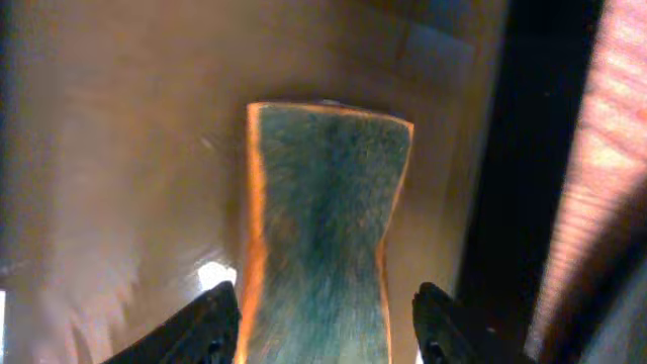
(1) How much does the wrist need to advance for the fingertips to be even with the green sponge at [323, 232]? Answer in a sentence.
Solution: The forward offset of the green sponge at [323, 232] from the gripper's fingertips along the gripper's pointing direction is 0.010 m.
